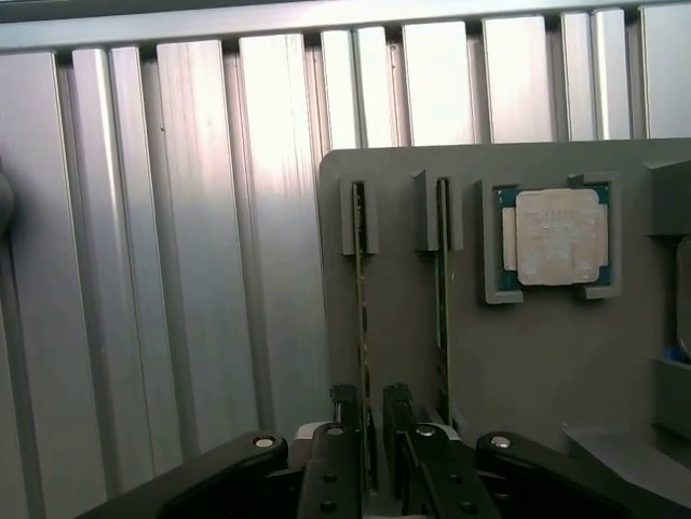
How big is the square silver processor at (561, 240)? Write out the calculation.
True size ≈ 4.3 cm
Edges: (561, 189), (561, 284)
Apparent size = 284 - 189 = 95 px
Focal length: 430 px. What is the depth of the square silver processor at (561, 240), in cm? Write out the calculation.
Distance from the camera = focal length · true size / apparent size = 430 · 4.3 / 95 = 19.5 cm
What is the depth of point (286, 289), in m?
0.209
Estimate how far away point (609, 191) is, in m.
0.193
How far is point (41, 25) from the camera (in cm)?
20.2
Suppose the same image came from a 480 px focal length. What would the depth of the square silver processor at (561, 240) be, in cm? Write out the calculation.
Distance from the camera = focal length · true size / apparent size = 480 · 4.3 / 95 = 21.7 cm
